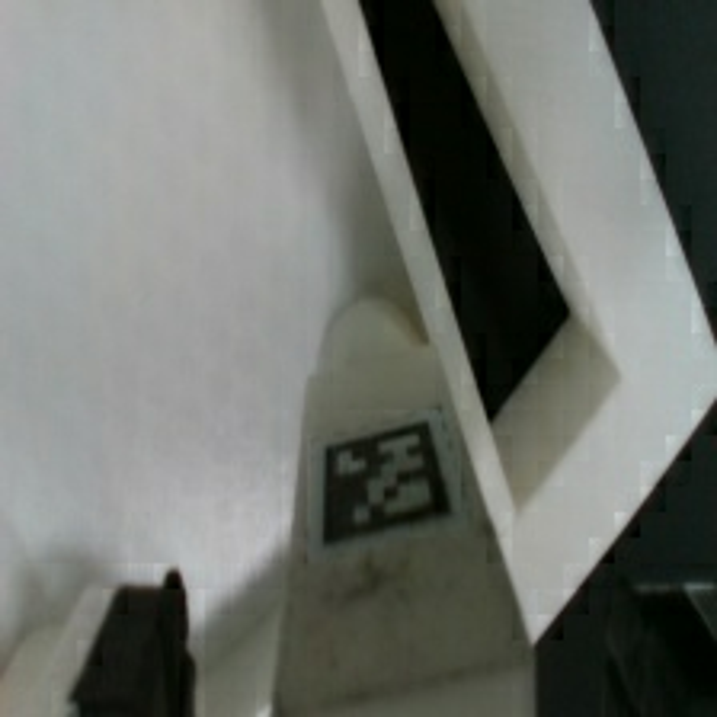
Comparing how far the surface at (564, 664) and the surface at (216, 91) are from the camera, the farther is the surface at (564, 664).
From the viewpoint of this photo, the surface at (504, 491) is 12.7 centimeters away.
The Euclidean distance from the surface at (564, 664) to the surface at (363, 177) measures 11.5 centimeters.
The surface at (363, 177) lies at roughly 13.7 centimeters from the camera.
Along the camera's viewing axis, the surface at (292, 171) is 13.6 centimeters out.
From where the picture was taken, the surface at (116, 340) is about 14.3 centimeters away.
The camera is separated from the surface at (622, 65) by 13.6 centimeters.
